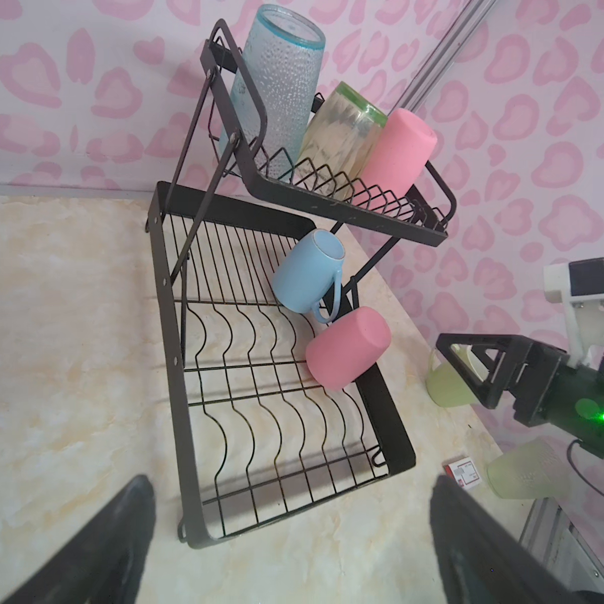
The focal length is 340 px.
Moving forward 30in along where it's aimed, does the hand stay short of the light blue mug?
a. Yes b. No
b.

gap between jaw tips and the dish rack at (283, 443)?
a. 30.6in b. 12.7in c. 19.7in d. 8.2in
b.

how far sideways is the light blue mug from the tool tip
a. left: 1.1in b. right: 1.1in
b.

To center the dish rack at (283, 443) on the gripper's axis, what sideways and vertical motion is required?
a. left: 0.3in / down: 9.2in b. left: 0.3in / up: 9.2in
a.

